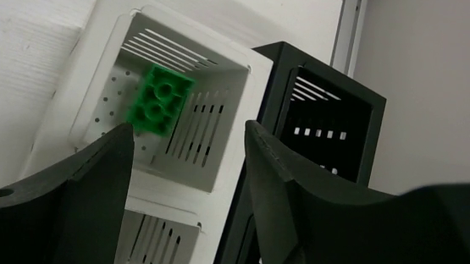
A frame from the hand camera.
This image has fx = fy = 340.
Query: Is the green lego at pixel (158,105) narrower than a width of 2 inches? Write 1 for yes and 0 for no.
Result: 1
Query: Toward the white bin at pixel (102,88), how far does the green lego at pixel (158,105) need to go in each camera direction: left/right, up/down, forward/back? Give it in inches.
Result: 0.7 to the left, 0.5 up, 2.7 back
